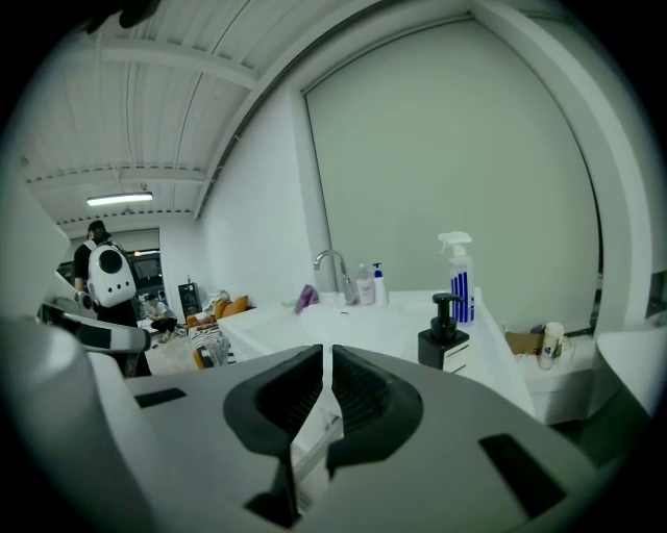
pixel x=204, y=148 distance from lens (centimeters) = 151.9
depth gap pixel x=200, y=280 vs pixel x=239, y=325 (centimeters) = 252.0
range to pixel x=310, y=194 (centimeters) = 94.3
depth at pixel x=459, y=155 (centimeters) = 49.7
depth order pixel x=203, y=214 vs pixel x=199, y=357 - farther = pixel x=203, y=214
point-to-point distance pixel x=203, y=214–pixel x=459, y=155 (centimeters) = 408.7
